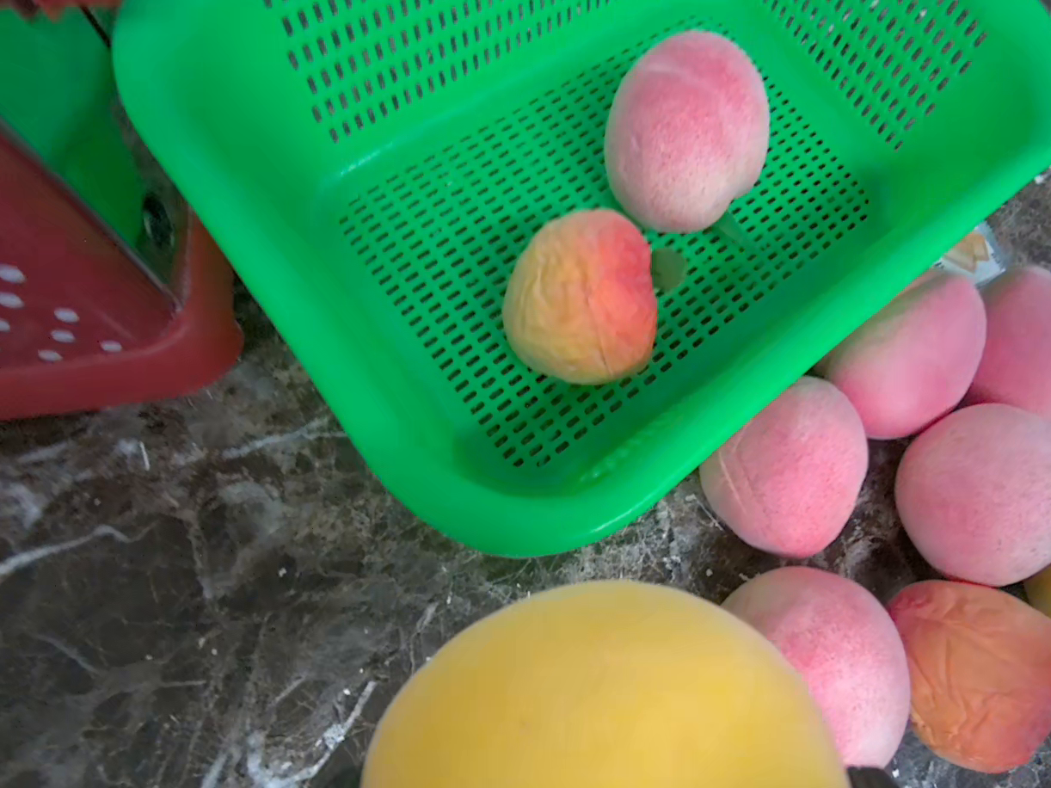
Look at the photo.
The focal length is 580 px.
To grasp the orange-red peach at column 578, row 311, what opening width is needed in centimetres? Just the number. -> 6.8
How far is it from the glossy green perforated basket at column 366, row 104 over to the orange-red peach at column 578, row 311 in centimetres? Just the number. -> 16.3
